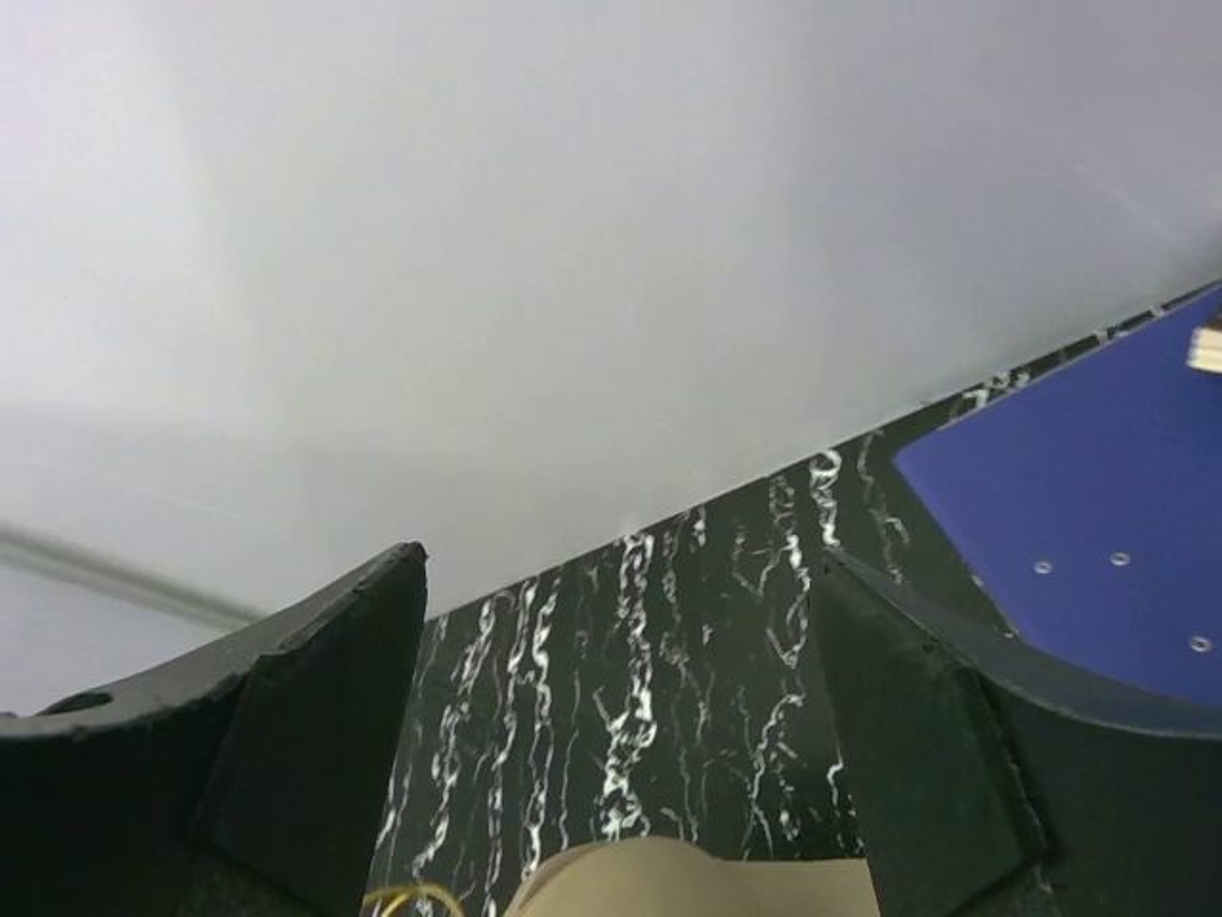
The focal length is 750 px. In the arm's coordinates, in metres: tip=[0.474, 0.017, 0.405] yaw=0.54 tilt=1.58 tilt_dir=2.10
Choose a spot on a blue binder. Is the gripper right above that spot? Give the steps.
Blue binder: pixel (1075, 491)
Where the gripper would land: (1158, 884)
Gap right in the picture ≈ 0.053 m, after correcting for the viewing angle (in raw pixels, the point is left of the landing spot)
Gap up in the picture ≈ 0.176 m
Picture right, in the arm's axes = (cos(yaw), sin(yaw)) = (cos(0.54), sin(0.54)) = (0.858, 0.514)
Picture up, in the arm's axes = (-sin(yaw), cos(yaw)) = (-0.514, 0.858)
Move = gap right × picture right + gap up × picture up = 0.053 × (0.858, 0.514) + 0.176 × (-0.514, 0.858) = (-0.045, 0.178) m
Target = tip + move = (0.474, 0.017) + (-0.045, 0.178) = (0.429, 0.195) m
Length of the move = √((-0.045)² + 0.178²) = 0.184 m
Lined up (within 0.02 m)? 0.184 ≥ 0.02, so no
